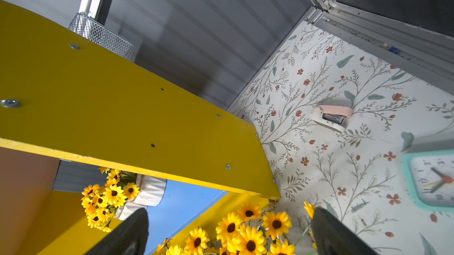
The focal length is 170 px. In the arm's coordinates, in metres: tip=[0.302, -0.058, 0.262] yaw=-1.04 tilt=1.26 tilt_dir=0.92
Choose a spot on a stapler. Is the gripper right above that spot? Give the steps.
Stapler: at (332, 117)
Going straight down, the gripper lands at: (374, 238)
Gap right in the picture ≈ 0.011 m (as if seen from straight overhead; perspective puts the point's pixel left of the landing spot)
Gap up in the picture ≈ 0.170 m
Picture right, in the arm's axes = (cos(yaw), sin(yaw)) = (cos(-1.04), sin(-1.04)) = (0.506, -0.862)
Picture up, in the arm's axes = (-sin(yaw), cos(yaw)) = (0.862, 0.506)
Move = gap right * picture right + gap up * picture up = 0.011 * (0.506, -0.862) + 0.170 * (0.862, 0.506) = (0.152, 0.077) m
New position = tip + move = (0.302, -0.058) + (0.152, 0.077) = (0.454, 0.019) m
Length of the move = sqrt(0.152^2 + 0.077^2) = 0.170 m
Lined up (within 0.02 m)? 0.170 >= 0.02, so no
